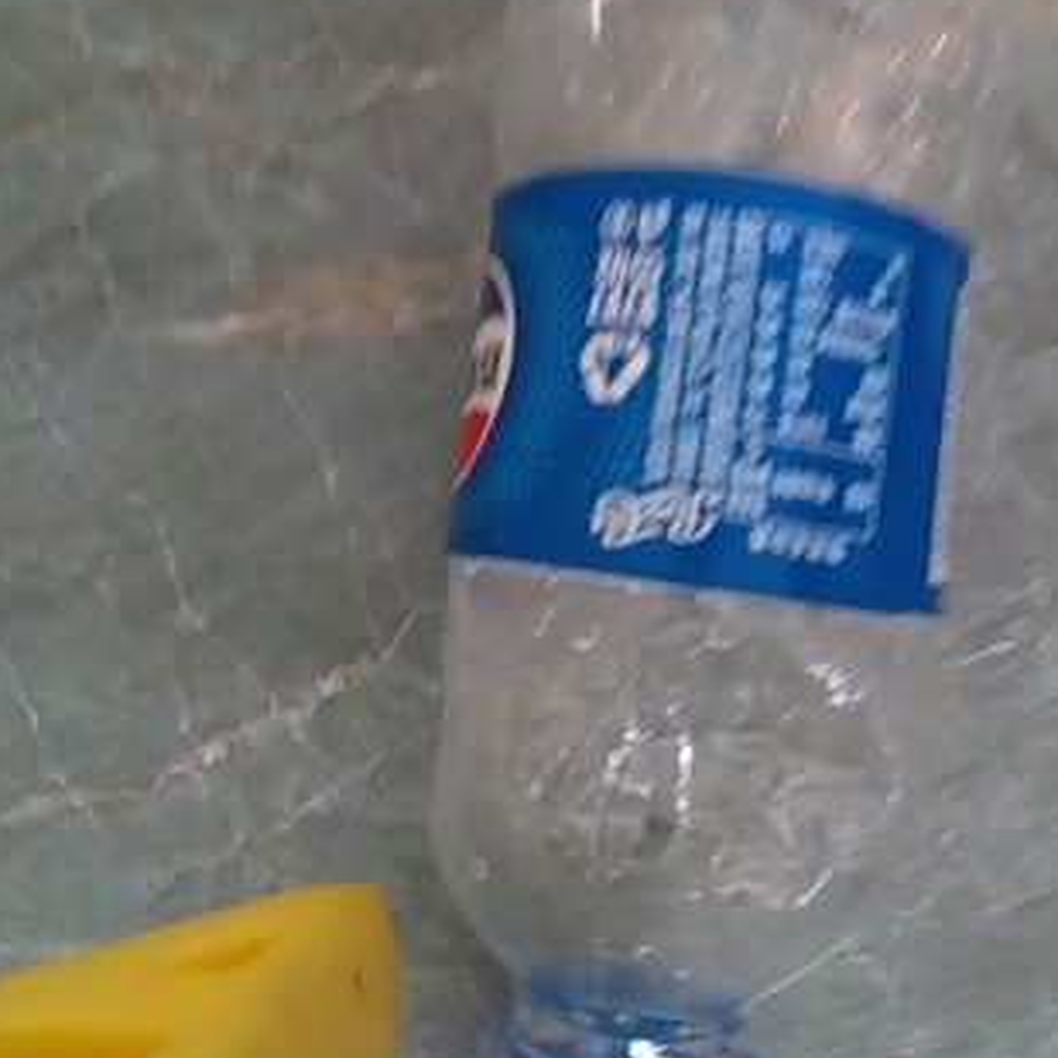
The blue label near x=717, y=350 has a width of 0.050 m.
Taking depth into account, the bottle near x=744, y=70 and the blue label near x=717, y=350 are 0.029 m apart.
